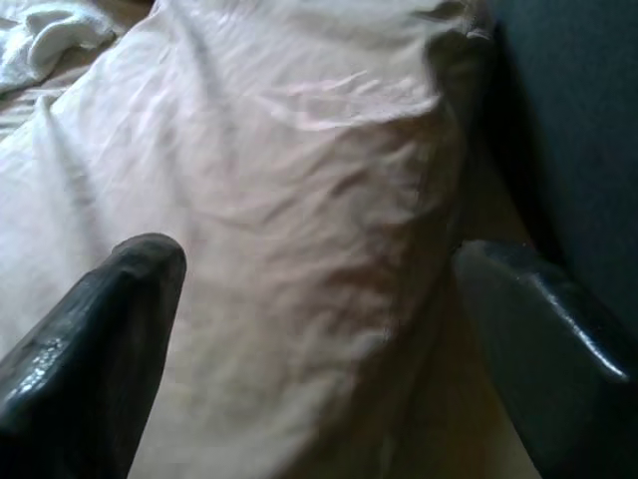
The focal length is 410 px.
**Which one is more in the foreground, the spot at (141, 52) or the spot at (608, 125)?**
the spot at (608, 125)

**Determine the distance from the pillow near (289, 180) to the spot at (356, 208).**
42mm

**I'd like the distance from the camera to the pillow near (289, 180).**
222mm

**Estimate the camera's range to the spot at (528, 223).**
334mm

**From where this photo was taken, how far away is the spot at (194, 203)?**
220mm

